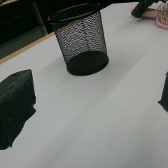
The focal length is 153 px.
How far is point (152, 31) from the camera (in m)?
0.36
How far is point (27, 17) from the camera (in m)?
1.73
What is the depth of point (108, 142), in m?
0.16
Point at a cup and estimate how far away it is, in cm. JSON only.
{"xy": [80, 38], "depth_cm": 23.4}
